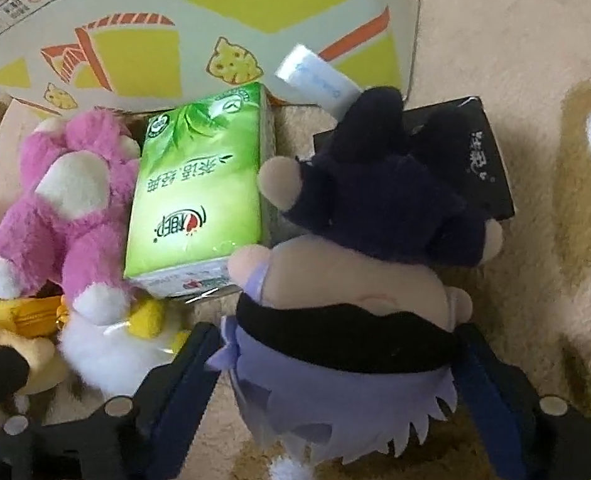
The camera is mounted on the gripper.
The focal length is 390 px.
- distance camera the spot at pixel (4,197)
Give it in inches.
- Approx. 9.6in.
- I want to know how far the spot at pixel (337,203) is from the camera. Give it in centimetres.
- Approx. 9.9cm.
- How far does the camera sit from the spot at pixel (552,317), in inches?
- Approx. 4.4in.
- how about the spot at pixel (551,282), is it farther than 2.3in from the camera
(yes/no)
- Yes.
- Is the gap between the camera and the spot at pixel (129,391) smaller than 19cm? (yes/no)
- Yes.
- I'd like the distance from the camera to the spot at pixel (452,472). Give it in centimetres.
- Approx. 11.3cm.
